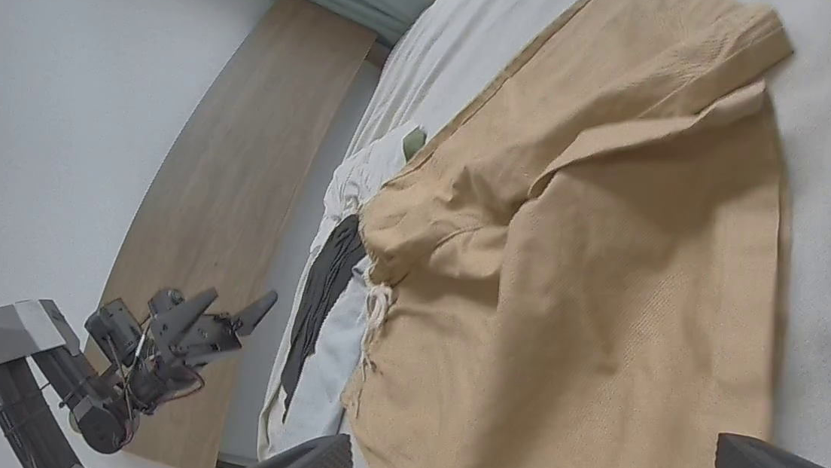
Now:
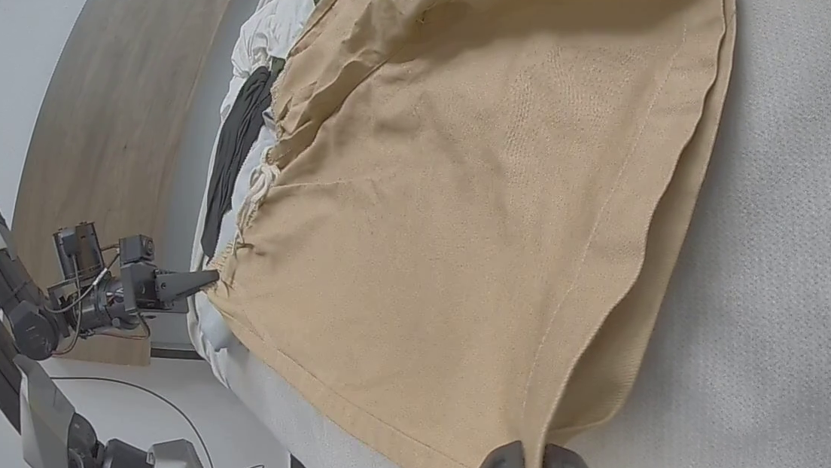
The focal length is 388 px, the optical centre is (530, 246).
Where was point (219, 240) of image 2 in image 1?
[300, 381]
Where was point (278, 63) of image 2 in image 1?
[369, 213]
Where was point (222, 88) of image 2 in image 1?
[313, 225]
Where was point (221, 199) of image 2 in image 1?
[305, 341]
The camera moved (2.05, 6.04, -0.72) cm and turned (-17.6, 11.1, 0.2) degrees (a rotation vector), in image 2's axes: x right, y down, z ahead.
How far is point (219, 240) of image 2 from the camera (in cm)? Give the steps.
Same point in image 1: (300, 381)
Lens distortion: too large to triangulate
Depth ≈ 50.0 cm
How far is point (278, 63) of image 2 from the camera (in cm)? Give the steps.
Same point in image 1: (369, 213)
Lens distortion: too large to triangulate
Depth ≈ 49.6 cm
